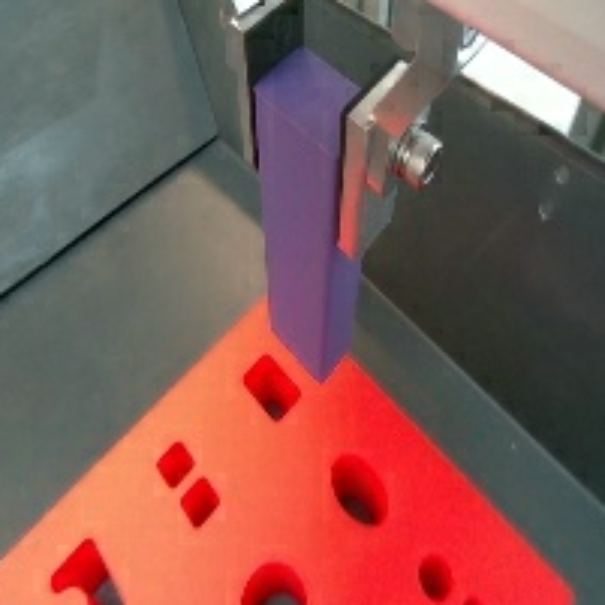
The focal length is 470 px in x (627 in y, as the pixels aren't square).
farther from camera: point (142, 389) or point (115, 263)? point (115, 263)
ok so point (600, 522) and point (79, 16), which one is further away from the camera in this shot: point (79, 16)
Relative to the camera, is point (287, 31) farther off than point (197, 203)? nope
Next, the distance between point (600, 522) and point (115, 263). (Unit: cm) approx. 40.9 cm
